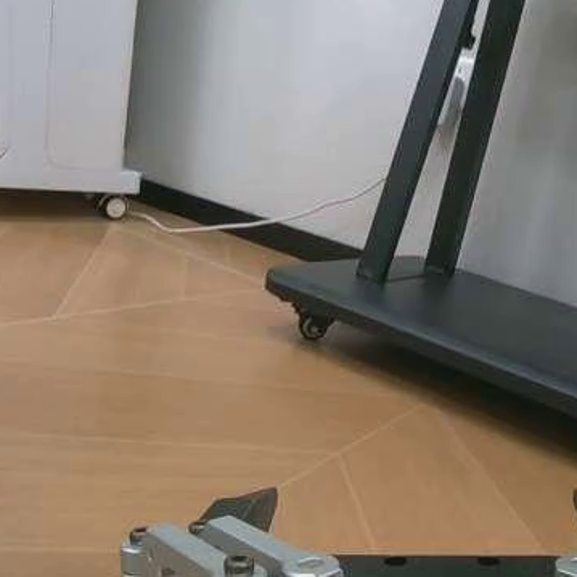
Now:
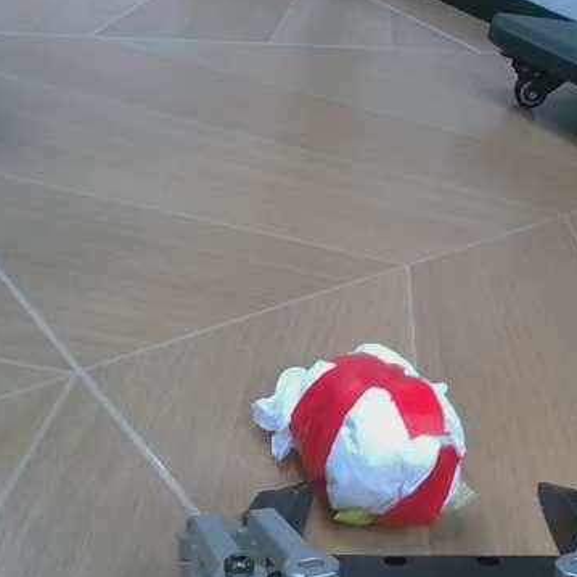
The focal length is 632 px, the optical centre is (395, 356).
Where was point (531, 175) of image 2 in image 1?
[310, 415]
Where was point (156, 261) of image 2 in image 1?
out of view
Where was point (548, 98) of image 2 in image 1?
[329, 330]
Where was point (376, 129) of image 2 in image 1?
[158, 394]
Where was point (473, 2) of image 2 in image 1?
[269, 237]
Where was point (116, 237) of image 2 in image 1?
out of view
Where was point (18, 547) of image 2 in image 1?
out of view
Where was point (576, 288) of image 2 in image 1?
[342, 534]
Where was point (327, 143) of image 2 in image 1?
[102, 423]
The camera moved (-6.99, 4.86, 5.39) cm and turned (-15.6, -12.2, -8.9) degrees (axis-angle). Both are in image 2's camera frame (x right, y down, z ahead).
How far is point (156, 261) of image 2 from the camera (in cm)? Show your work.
Same point in image 1: out of view, so can't triangulate
Estimated depth ≈ 32.1 cm
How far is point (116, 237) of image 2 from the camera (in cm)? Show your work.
Same point in image 1: out of view, so can't triangulate
Estimated depth ≈ 32.9 cm
